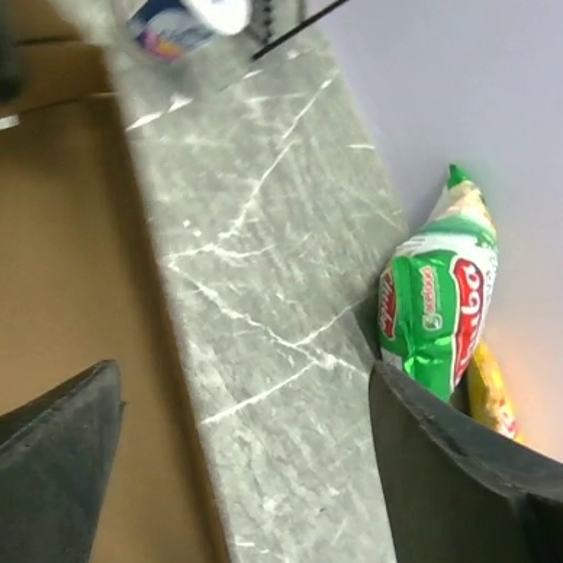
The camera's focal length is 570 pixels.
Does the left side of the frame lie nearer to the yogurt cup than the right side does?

Yes.

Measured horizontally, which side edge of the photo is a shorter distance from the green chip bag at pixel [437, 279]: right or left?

Right.

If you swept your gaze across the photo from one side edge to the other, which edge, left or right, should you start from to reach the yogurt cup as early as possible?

Left.

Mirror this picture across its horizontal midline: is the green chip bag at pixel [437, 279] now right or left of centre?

Right.

